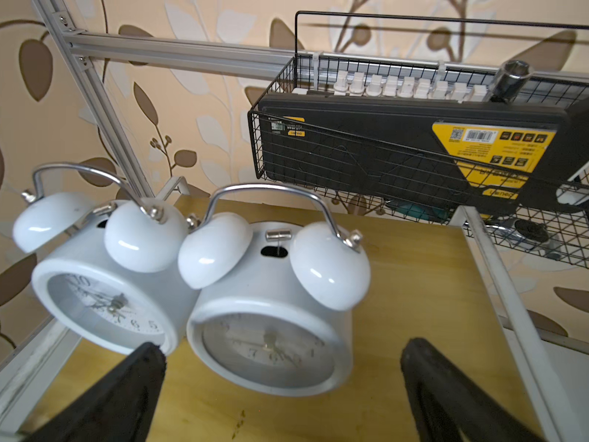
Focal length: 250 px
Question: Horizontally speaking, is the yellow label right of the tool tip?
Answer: yes

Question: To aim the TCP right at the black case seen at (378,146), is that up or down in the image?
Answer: up

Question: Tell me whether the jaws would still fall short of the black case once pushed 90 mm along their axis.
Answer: yes

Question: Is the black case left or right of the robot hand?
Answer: right

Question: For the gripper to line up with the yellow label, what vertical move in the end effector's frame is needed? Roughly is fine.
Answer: 41 mm up

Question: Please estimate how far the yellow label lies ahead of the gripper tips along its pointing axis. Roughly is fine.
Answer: 141 mm

